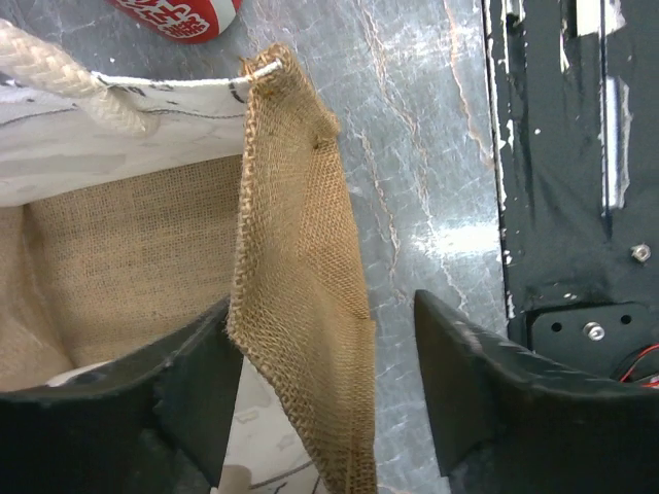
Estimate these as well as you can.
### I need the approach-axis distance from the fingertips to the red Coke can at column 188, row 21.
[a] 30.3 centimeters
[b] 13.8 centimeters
b

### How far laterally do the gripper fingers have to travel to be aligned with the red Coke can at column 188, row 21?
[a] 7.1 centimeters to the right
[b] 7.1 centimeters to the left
b

